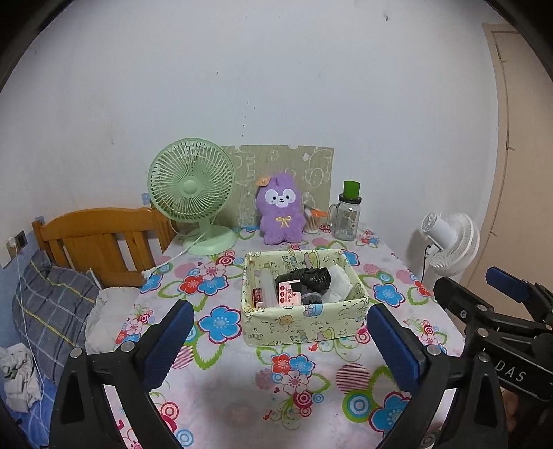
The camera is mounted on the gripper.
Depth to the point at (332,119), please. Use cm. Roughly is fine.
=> 61 centimetres
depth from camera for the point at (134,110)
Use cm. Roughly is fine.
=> 50 centimetres
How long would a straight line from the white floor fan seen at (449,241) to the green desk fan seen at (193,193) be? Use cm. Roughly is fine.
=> 91 centimetres
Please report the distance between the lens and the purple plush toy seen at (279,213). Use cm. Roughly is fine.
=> 62 centimetres
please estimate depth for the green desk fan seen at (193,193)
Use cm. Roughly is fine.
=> 45 centimetres
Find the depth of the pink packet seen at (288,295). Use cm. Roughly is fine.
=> 36 centimetres
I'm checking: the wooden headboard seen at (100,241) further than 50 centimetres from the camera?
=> yes
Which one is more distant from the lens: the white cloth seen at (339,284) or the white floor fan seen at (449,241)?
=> the white floor fan
